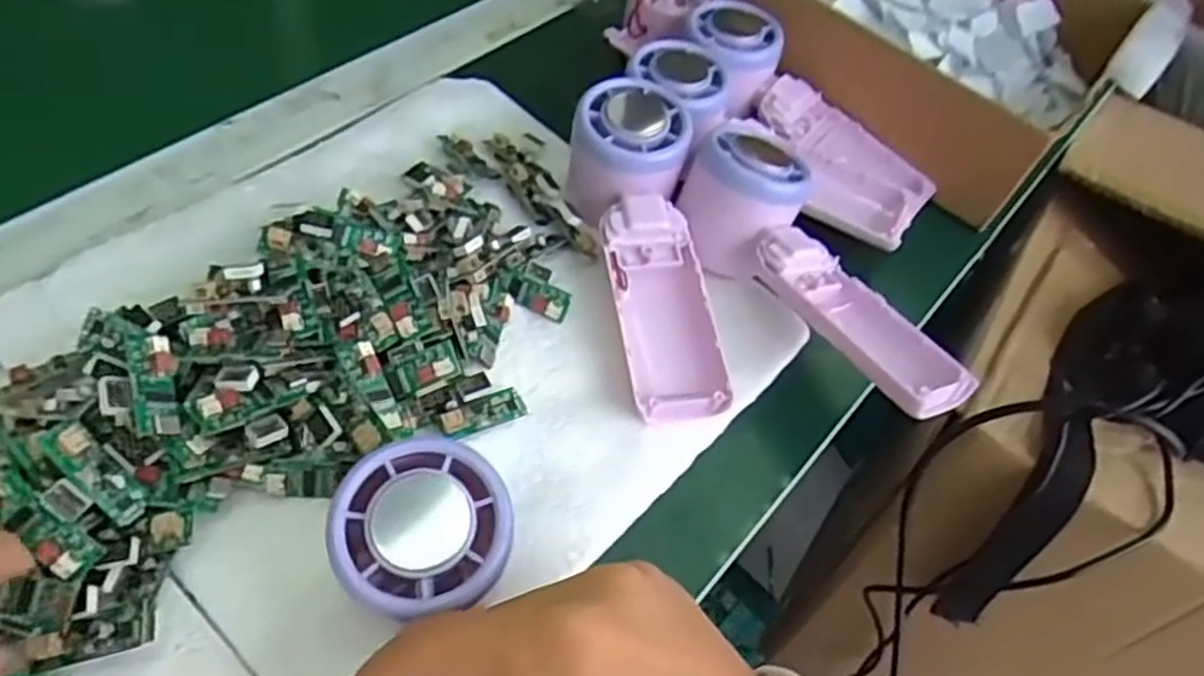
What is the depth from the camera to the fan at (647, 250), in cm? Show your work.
Edges: (615, 77), (668, 422)
Physical size across the line of sight ~ 16.2 cm
Size in the image = sqrt((668 - 615)**2 + (422 - 77)**2) = 349 px
Focal length ~ 820 px
Depth = focal length * physical size / size in the image = 820 * 16.2 / 349 = 38.1 cm
